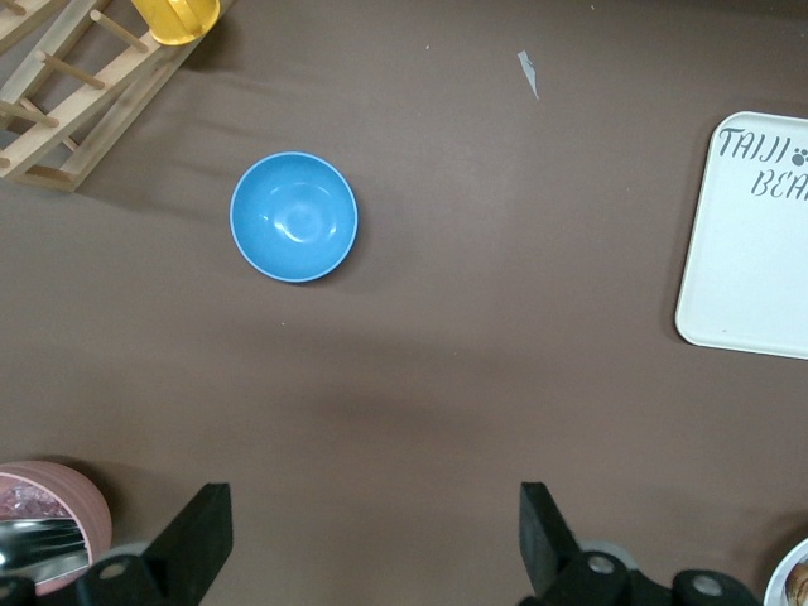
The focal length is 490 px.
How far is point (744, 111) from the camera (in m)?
0.541
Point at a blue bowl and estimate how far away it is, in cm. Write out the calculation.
Pixel: (293, 207)
Edge pixels: (293, 152), (293, 282)
Size in the image = 282 - 152 = 130 px
Physical size ≈ 13.8 cm
Depth = focal length * physical size / size in the image = 490 * 13.8 / 130 = 52.0 cm
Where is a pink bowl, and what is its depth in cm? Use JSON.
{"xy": [73, 491], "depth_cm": 54.2}
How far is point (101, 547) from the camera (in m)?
0.553
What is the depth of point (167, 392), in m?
0.592
